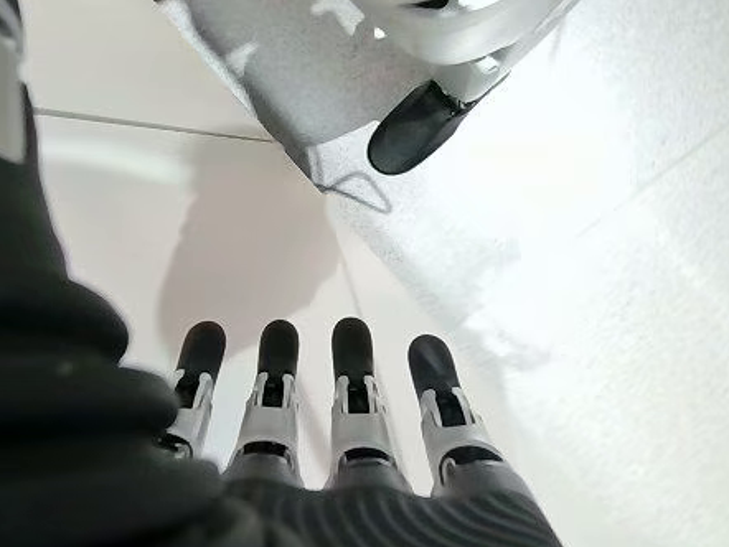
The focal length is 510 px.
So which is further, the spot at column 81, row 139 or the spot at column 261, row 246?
The spot at column 261, row 246.
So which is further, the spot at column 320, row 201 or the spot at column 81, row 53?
The spot at column 320, row 201.
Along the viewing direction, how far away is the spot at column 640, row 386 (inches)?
24.5 inches.
